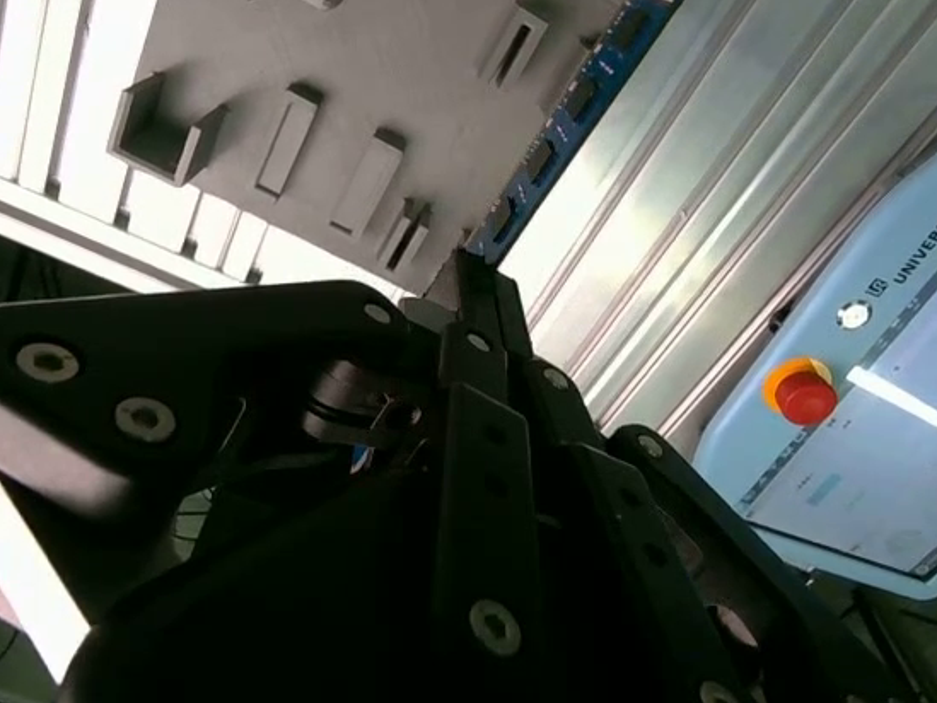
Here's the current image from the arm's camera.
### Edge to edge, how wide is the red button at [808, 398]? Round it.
3 centimetres

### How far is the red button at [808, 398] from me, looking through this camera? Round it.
36 centimetres

